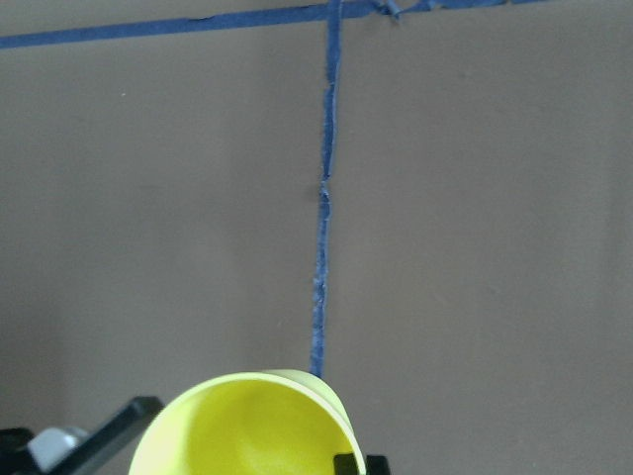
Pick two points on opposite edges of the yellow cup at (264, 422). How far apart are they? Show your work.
Actual size ~ 7.0 cm
Endpoints: (153, 422), (349, 422)
Size in pixels = 349 - 153 = 196 px
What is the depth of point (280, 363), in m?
0.322
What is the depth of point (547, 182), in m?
0.256
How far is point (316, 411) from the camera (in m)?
0.194
